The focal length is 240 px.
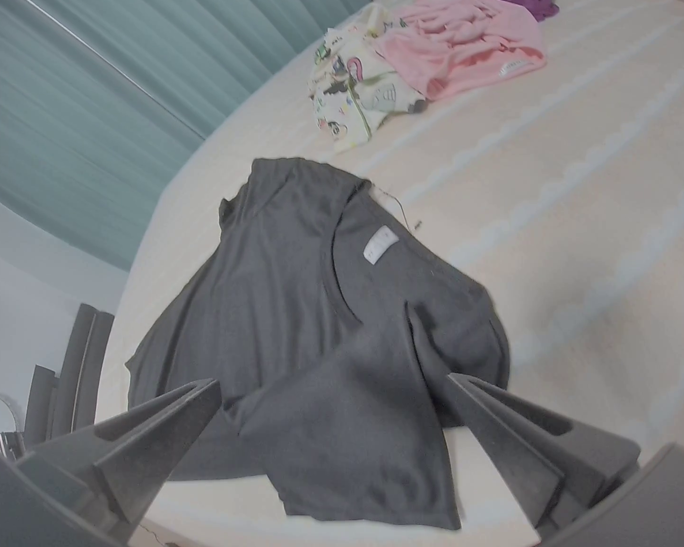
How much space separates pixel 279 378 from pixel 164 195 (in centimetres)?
133.6

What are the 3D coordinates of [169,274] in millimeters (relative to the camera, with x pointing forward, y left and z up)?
(462, 374, -7)

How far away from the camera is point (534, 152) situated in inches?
6.31

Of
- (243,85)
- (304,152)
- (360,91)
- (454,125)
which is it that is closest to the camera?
(454,125)

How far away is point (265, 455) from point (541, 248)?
25.2 cm

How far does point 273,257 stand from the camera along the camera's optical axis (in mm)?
273

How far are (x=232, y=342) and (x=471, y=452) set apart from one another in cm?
23.8

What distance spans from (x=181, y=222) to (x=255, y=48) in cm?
121.7

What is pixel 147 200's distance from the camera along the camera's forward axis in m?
1.516

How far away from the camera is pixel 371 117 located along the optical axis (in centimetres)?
27.4

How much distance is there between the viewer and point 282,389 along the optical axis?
0.180m

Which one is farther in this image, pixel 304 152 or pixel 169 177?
pixel 169 177

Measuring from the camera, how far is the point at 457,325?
14.4 cm

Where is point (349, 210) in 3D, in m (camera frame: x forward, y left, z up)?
(0.237, -0.008, 0.062)

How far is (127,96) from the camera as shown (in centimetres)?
92.9

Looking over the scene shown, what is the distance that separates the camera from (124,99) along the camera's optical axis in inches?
36.59

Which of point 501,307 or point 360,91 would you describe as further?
point 360,91

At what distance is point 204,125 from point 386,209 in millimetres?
1652

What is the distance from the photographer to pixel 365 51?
0.249 meters

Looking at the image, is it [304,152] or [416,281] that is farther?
[304,152]

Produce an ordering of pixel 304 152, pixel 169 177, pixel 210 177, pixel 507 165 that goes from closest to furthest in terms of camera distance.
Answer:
1. pixel 507 165
2. pixel 304 152
3. pixel 210 177
4. pixel 169 177

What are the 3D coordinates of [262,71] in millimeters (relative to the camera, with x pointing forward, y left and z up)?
(1131, 459, 1190)

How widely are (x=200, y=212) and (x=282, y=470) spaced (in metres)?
0.553
